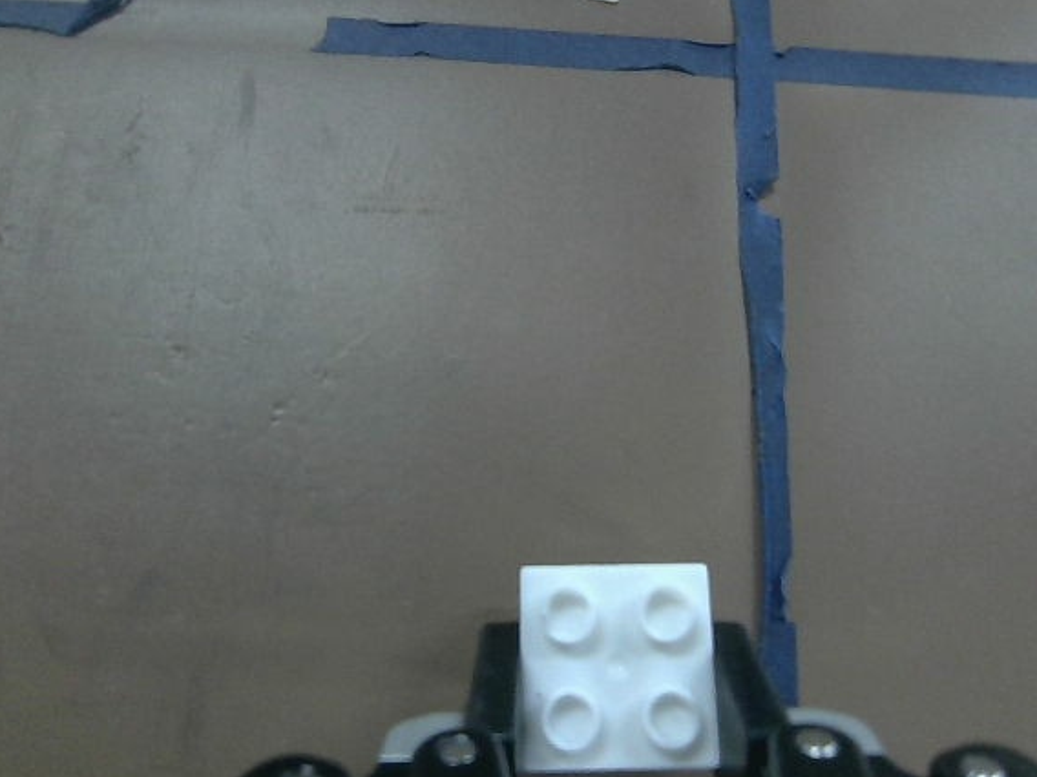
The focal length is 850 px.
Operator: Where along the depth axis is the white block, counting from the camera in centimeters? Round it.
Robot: Around 14cm
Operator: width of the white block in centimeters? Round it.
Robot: Around 3cm
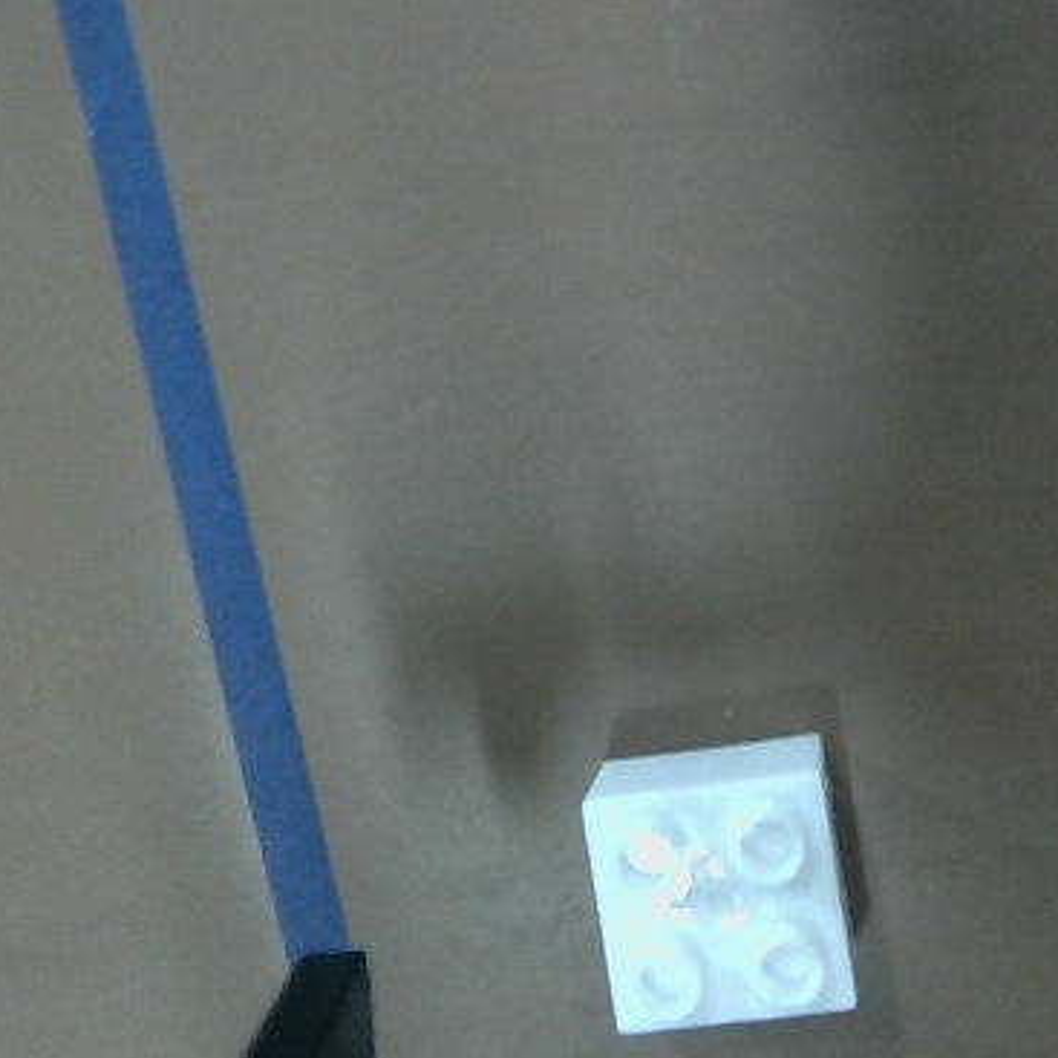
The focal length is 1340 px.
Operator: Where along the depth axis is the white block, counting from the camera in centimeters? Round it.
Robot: Around 18cm
